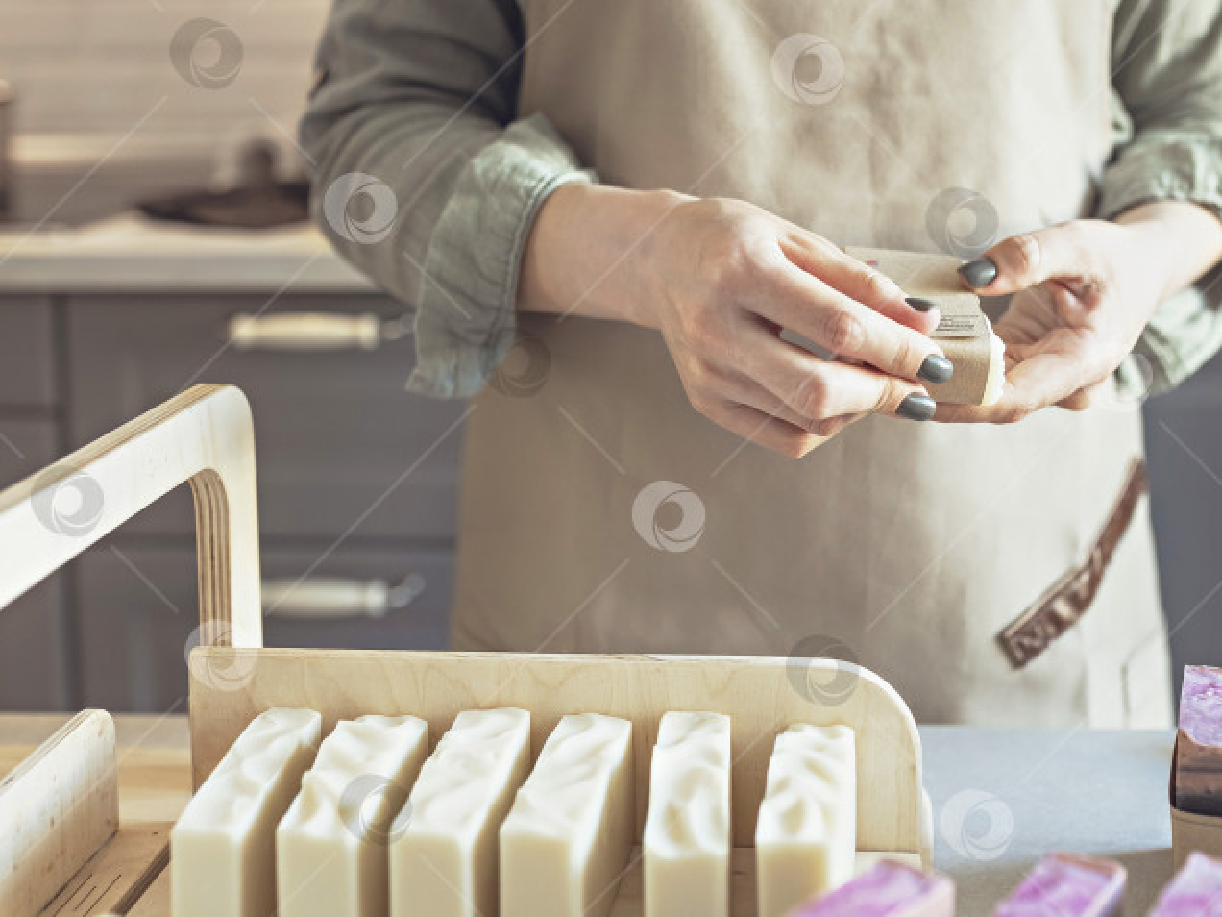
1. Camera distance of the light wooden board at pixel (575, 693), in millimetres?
roughly 1130 millimetres
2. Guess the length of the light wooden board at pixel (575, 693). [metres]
roughly 0.335 metres
